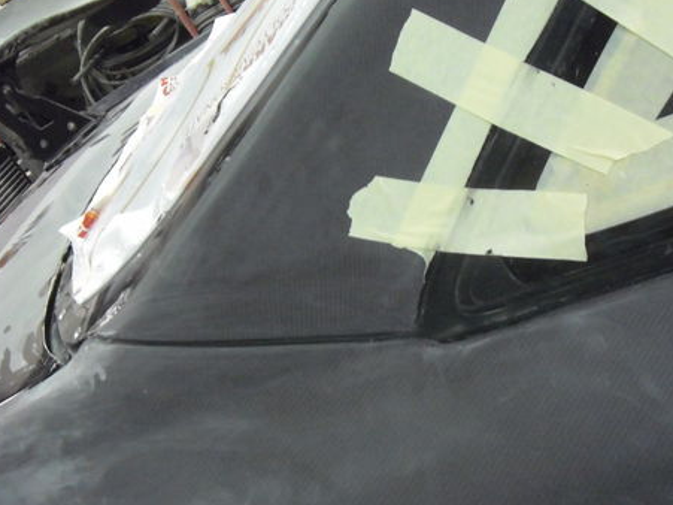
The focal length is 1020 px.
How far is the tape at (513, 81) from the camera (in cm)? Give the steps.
Edges: (400, 33), (646, 151)
Real size ≈ 20.0 cm
Size in the image = √((646 − 400)² + (151 − 33)²) = 273 px
Depth = focal length × real size / size in the image = 1020 × 20.0 / 273 = 74.7 cm
